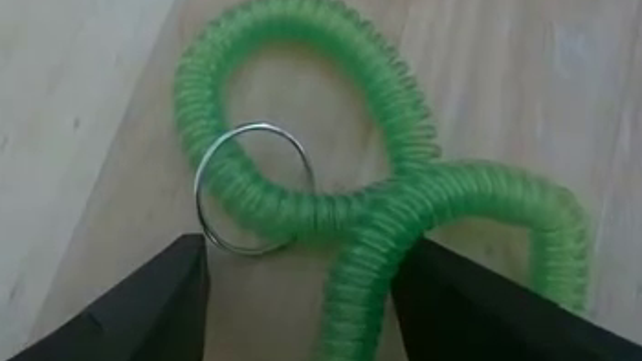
Input: Printing this photo line by line beginning at the top, would the green coil seen at (353, 347) start printing earlier than the green spring keychain seen at (382, 211)?
Output: No
Input: Compared with the green spring keychain seen at (382, 211), does the green coil seen at (353, 347) have more room between it and the photo's top edge?
Output: Yes
